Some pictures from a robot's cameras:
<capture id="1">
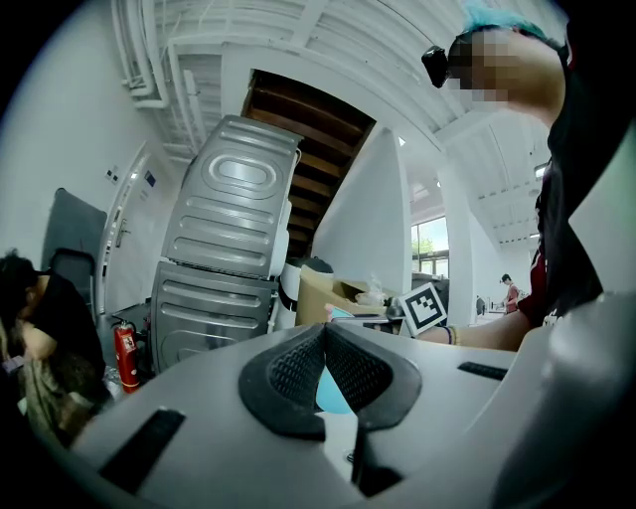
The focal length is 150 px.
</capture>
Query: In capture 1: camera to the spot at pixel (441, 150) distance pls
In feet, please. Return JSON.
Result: {"answer_ft": 3.8}
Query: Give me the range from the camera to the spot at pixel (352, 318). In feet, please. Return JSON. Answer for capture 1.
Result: {"answer_ft": 0.8}
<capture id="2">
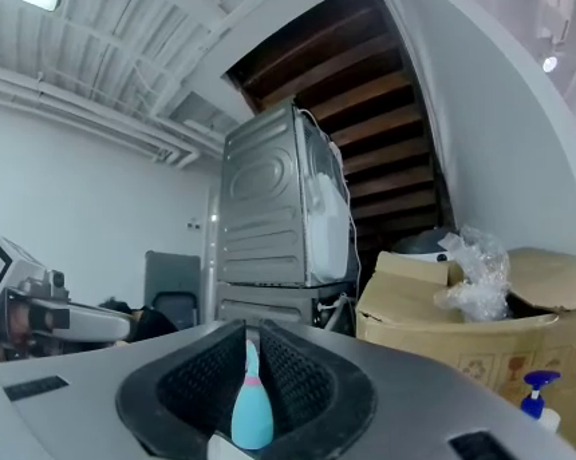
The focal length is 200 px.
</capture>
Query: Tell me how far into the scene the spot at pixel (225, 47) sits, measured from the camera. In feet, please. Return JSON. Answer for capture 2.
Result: {"answer_ft": 3.3}
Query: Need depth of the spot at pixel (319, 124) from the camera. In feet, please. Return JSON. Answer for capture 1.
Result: {"answer_ft": 4.0}
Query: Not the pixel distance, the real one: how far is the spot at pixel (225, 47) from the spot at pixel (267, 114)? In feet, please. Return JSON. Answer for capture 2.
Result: {"answer_ft": 2.4}
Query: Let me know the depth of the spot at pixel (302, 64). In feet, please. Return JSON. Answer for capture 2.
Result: {"answer_ft": 4.1}
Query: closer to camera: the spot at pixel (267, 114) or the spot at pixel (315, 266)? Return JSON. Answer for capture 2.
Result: {"answer": "spot at pixel (315, 266)"}
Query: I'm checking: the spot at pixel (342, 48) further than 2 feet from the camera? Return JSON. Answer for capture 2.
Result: {"answer": true}
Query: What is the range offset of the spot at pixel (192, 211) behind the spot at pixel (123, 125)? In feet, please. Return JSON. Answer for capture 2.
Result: {"answer_ft": 3.0}
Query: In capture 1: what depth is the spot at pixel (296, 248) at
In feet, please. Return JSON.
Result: {"answer_ft": 7.9}
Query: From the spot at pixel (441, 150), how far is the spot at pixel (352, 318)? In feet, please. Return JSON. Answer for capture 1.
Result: {"answer_ft": 6.5}
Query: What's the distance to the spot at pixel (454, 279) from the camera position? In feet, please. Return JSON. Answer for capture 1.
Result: {"answer_ft": 3.8}
